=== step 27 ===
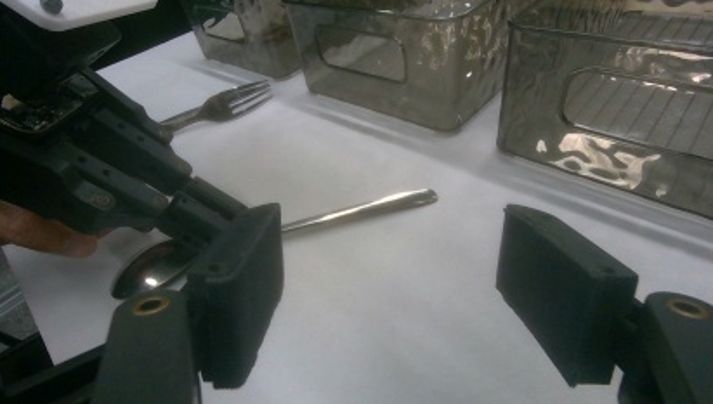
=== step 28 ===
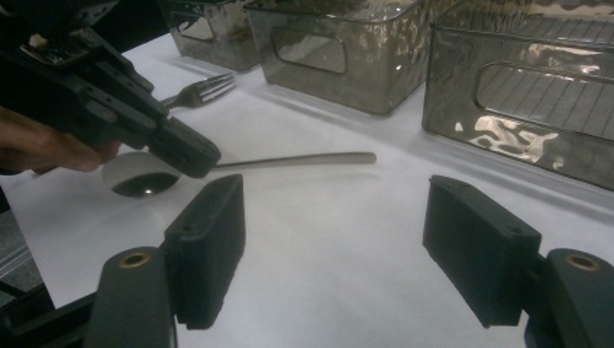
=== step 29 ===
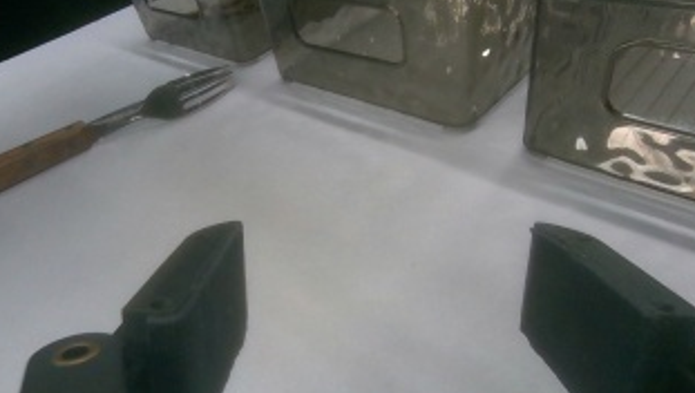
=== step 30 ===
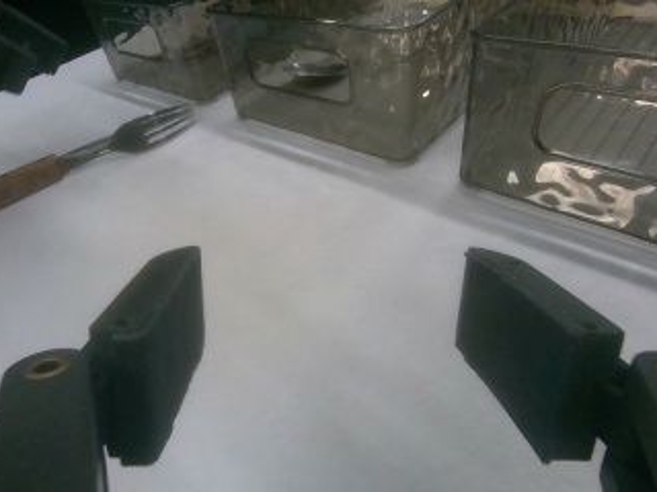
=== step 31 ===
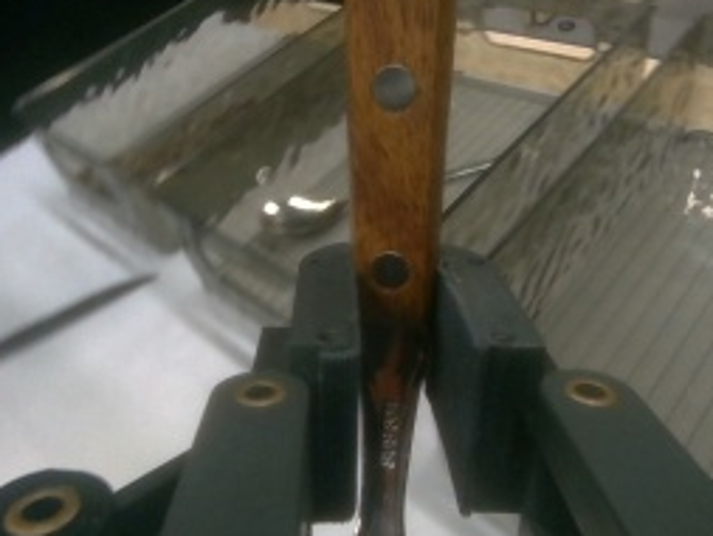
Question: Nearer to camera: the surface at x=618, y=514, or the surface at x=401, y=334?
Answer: The surface at x=618, y=514.

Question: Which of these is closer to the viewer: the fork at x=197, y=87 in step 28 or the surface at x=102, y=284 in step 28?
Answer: The surface at x=102, y=284 in step 28.

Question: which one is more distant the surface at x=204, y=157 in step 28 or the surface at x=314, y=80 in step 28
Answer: The surface at x=314, y=80 in step 28.

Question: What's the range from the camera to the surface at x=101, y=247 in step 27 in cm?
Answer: Around 22.9 centimeters.

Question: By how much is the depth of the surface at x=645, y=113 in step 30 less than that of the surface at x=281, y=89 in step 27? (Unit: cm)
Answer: 11.9 centimeters.

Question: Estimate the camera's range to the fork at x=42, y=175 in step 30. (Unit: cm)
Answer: Around 29.1 centimeters.

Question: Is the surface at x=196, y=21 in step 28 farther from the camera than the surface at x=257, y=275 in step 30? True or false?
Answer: True.

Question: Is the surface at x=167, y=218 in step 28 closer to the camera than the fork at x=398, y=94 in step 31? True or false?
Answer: False.

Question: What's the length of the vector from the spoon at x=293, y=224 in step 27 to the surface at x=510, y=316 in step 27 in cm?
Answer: Around 12.2 centimeters.

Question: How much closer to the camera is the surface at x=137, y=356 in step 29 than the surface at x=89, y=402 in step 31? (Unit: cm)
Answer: 26.1 centimeters.

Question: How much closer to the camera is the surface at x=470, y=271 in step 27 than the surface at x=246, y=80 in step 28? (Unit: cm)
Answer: 17.3 centimeters.

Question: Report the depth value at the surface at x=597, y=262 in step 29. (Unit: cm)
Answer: Around 8.0 centimeters.

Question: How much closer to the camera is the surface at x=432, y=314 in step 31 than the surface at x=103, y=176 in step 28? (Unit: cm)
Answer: 11.8 centimeters.

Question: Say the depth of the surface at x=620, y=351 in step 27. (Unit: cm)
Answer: Around 6.8 centimeters.

